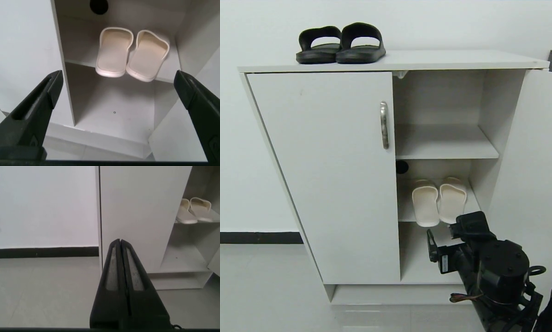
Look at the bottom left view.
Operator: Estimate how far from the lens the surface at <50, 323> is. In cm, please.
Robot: 65 cm
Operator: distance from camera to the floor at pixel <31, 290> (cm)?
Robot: 77 cm
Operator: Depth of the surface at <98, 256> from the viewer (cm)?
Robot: 94 cm
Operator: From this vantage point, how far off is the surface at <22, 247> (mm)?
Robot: 898 mm
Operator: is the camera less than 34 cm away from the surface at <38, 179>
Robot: no
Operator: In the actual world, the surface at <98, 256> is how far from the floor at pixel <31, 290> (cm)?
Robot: 42 cm
